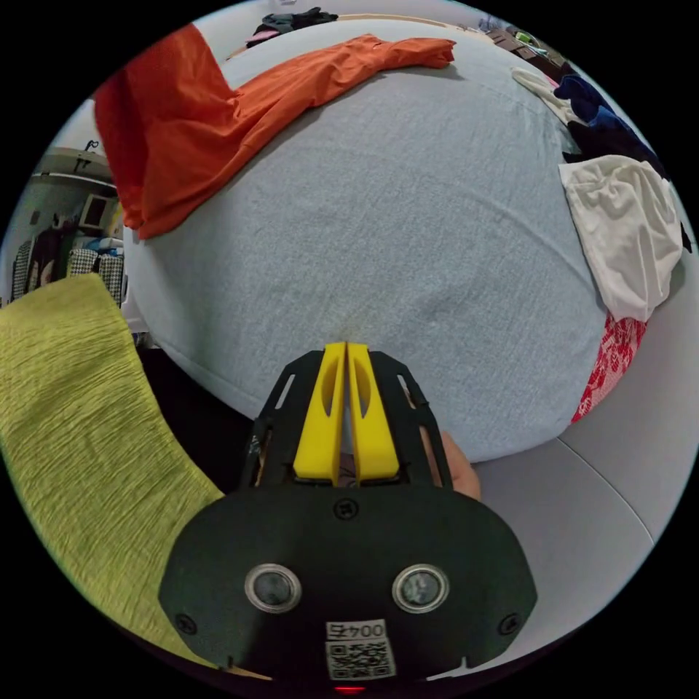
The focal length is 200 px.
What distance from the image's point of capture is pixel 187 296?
10.34 inches

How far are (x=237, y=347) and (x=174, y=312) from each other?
0.530 ft

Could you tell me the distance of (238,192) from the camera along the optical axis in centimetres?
22.3

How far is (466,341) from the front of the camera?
0.735ft

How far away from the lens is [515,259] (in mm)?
195

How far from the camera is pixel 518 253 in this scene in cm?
19.2

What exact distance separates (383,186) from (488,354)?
0.814 ft

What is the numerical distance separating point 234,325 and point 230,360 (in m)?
0.05

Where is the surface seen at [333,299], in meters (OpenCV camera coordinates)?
(-0.021, -0.065, 0.236)

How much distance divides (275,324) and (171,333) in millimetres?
228

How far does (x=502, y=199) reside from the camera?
0.18 metres

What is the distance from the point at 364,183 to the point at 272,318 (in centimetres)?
21.2

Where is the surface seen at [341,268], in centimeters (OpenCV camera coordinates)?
(-1.3, -10.2, 22.8)

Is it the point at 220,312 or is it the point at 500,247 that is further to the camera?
the point at 220,312

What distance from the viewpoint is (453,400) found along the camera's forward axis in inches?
9.36

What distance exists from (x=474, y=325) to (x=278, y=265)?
25.5 cm

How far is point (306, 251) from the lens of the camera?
0.751 ft

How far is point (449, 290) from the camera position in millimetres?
216

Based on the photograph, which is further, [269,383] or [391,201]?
[269,383]

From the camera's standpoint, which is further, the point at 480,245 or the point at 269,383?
the point at 269,383

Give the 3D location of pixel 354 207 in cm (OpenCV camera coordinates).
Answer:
(0.3, -18.0, 21.2)
